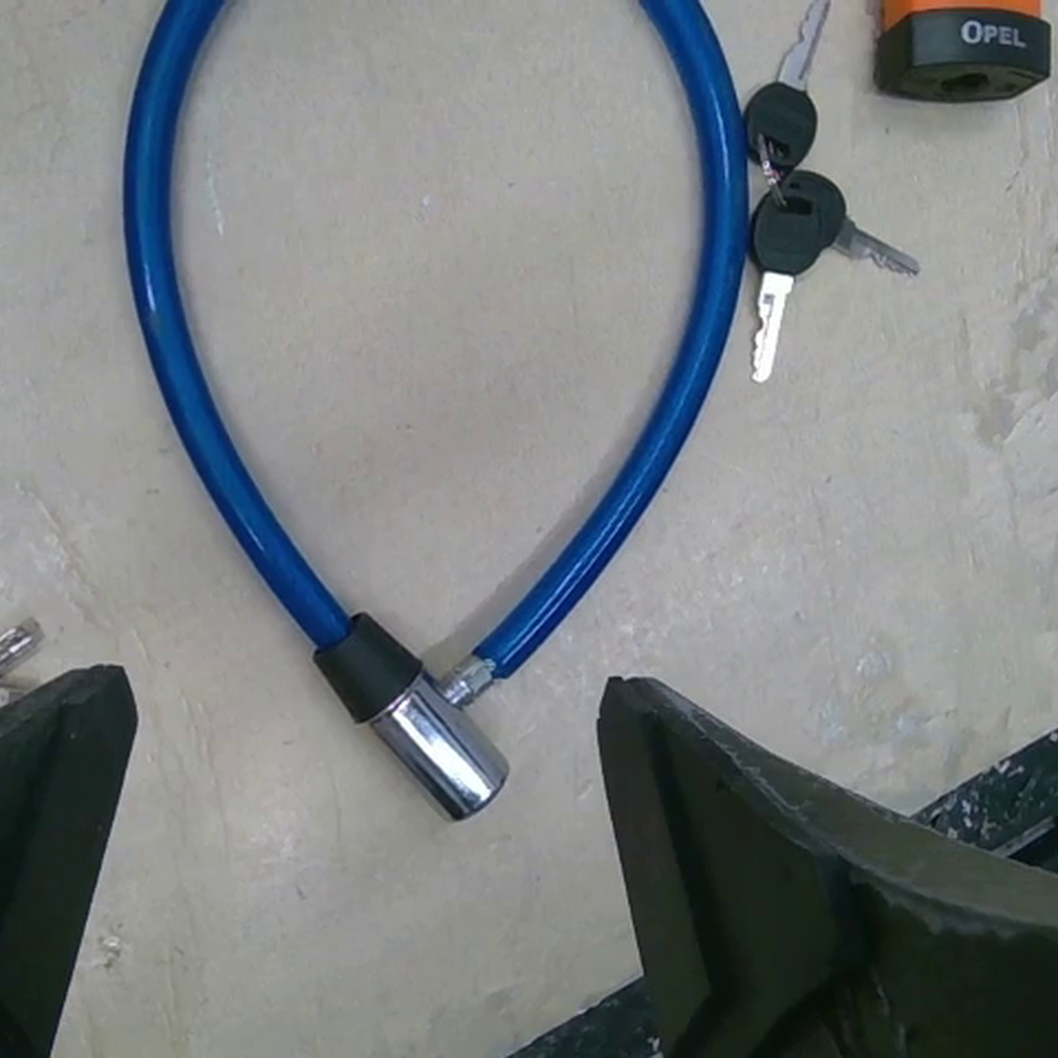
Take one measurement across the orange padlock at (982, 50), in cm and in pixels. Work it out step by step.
Physical span ~ 4.6 cm
Edge pixels: (878, 50), (1050, 50)
Apparent span = 1050 - 878 = 172 px
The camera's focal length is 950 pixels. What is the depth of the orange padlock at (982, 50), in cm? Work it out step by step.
Depth = focal length * physical span / apparent span = 950 * 4.6 / 172 = 25.4 cm
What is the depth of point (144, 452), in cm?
25.5
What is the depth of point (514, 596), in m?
0.276
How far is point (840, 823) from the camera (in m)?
0.087
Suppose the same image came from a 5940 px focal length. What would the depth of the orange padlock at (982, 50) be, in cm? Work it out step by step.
Depth = focal length * physical span / apparent span = 5940 * 4.6 / 172 = 158.9 cm
